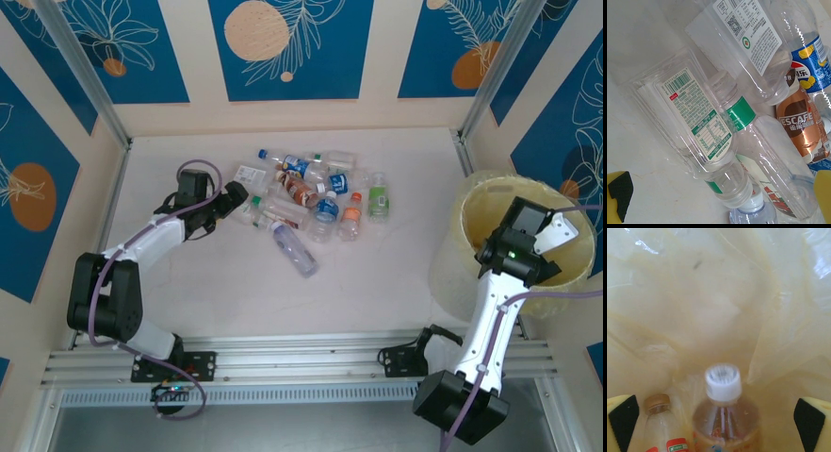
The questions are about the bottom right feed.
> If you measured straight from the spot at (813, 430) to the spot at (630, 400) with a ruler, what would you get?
about 8.4 cm
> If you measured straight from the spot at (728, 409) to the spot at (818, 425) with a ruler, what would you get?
about 11.1 cm
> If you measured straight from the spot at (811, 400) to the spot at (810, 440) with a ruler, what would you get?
about 1.7 cm
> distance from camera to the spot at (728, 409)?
about 17.7 cm
